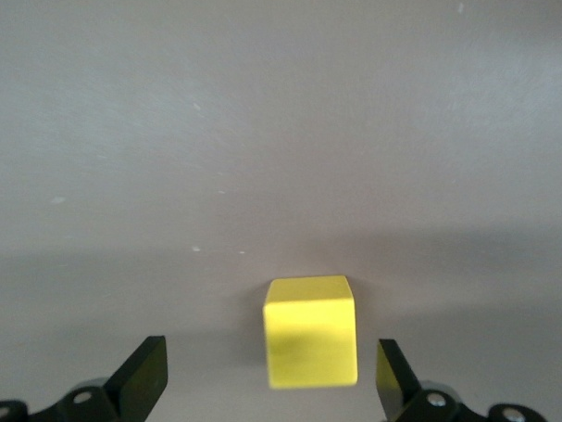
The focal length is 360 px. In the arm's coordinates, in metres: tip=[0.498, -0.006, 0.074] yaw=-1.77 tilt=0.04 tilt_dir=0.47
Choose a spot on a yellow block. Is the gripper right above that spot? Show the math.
Yellow block: at (309, 318)
Going straight down, the gripper lands at: (278, 330)
Gap right in the image ≈ 0.016 m
Gap up in the image ≈ 0.006 m
Image right, in the arm's axes = (cos(yaw), sin(yaw)) = (cos(-1.77), sin(-1.77)) = (-0.198, -0.980)
Image up, in the arm's axes = (-sin(yaw), cos(yaw)) = (0.980, -0.198)
Move = gap right * image right + gap up * image up = 0.016 * (-0.198, -0.980) + 0.006 * (0.980, -0.198) = (0.003, -0.017) m
Goal = tip + move = (0.498, -0.006) + (0.003, -0.017) = (0.501, -0.023) m
Distance to move = sqrt(0.003^2 + (-0.017)^2) = 0.017 m
Lined up (within 0.02 m)? 0.017 < 0.02, so yes
